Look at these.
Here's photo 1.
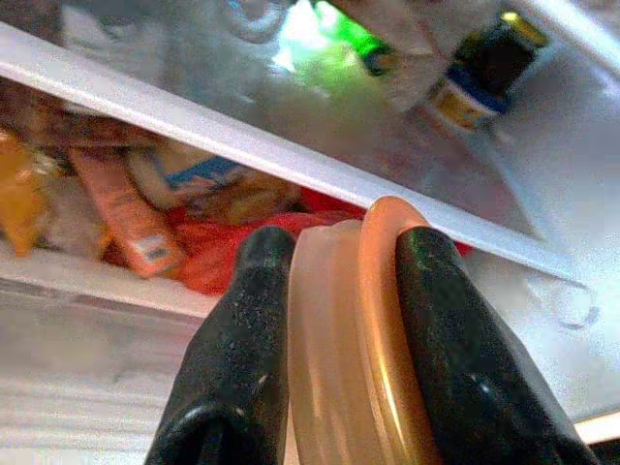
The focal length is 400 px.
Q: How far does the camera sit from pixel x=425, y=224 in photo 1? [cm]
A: 11.2
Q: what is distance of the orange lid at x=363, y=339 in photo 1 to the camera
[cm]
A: 6.8
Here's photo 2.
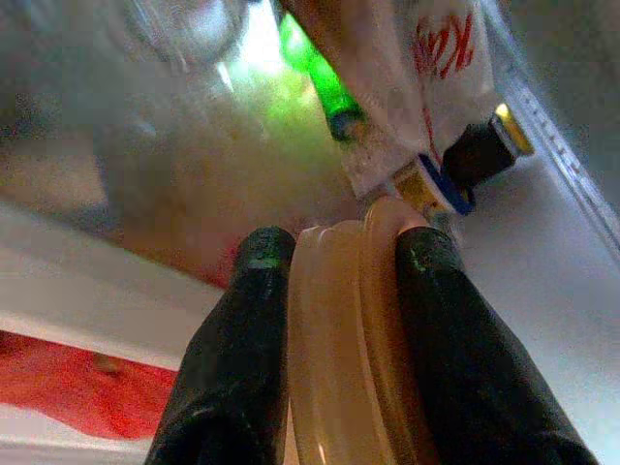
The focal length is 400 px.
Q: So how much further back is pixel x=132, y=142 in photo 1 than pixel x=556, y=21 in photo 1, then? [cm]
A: 17.6
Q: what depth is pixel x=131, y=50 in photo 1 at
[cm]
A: 30.8
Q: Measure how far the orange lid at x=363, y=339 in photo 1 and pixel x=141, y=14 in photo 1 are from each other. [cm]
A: 36.3
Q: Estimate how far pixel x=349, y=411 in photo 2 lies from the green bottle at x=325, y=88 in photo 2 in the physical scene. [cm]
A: 30.6
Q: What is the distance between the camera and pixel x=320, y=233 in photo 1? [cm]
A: 10.1
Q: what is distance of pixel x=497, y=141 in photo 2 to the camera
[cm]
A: 40.7
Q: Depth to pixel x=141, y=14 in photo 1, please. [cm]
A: 32.8
